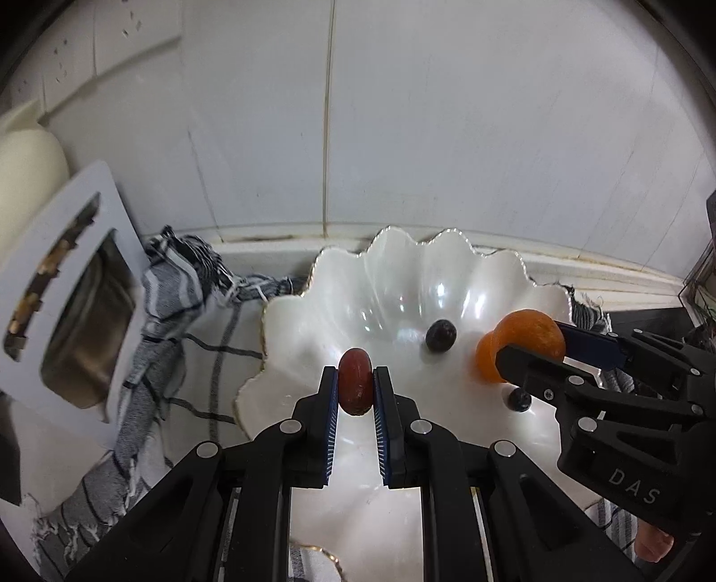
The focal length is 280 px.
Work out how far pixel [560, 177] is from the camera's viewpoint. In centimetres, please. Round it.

around 20 centimetres

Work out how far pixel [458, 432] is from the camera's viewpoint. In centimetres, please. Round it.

around 19 centimetres

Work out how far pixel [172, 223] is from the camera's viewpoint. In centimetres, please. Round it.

around 22 centimetres

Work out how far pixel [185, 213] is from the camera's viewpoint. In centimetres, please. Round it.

around 22 centimetres

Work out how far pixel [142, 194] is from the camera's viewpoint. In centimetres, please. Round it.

around 19 centimetres

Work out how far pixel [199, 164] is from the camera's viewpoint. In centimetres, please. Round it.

around 18 centimetres

